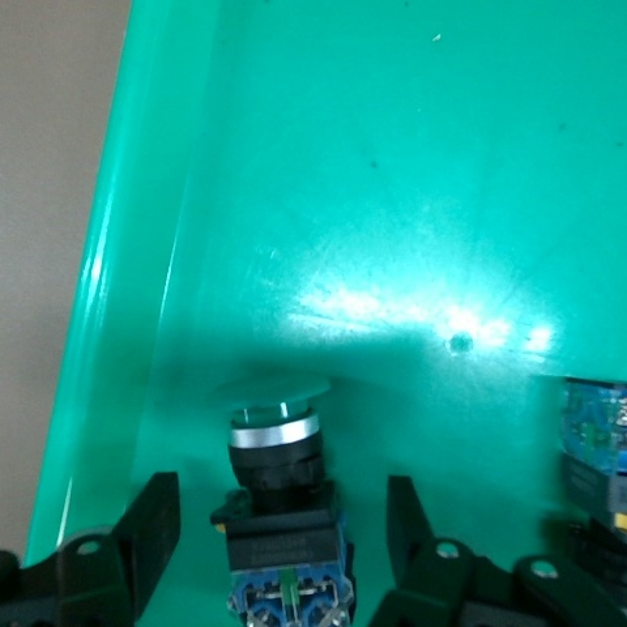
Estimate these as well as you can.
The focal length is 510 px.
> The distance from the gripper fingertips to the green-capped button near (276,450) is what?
2.7 cm
